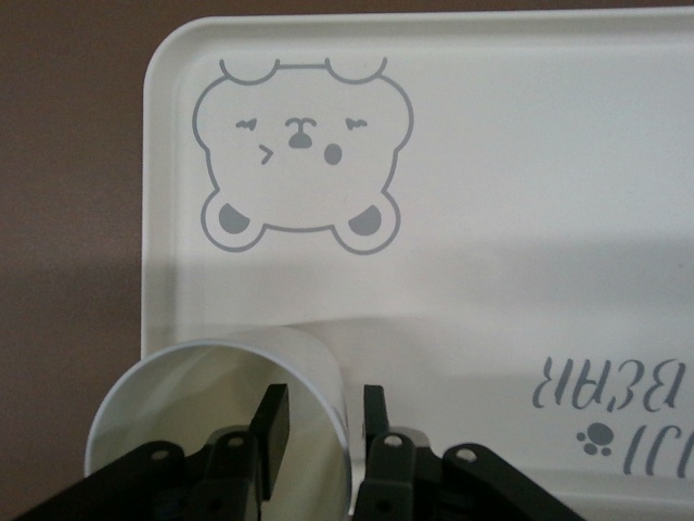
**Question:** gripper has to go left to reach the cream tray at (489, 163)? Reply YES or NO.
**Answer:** NO

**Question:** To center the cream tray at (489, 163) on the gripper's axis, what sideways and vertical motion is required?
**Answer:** 7.3 centimeters right, 10.6 centimeters up

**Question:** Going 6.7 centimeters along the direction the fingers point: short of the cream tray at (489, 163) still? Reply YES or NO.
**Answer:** NO

